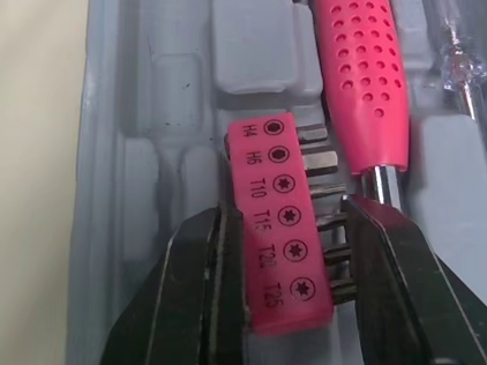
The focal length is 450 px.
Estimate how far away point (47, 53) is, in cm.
13.8
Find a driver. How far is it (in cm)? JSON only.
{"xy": [351, 25], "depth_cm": 12.0}
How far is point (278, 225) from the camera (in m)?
0.096
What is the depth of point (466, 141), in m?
0.114
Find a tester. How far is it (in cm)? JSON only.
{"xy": [459, 60], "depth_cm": 12.6}
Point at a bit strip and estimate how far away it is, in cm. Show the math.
Position in the image: (274, 173)
Edge pixels: (257, 117), (295, 331)
Size in pixels = √((295 − 257)² + (331 − 117)²) = 217 px
Physical size ≈ 4.7 cm
Depth = focal length × physical size ÷ size in pixels = 450 × 4.7 ÷ 217 = 9.7 cm
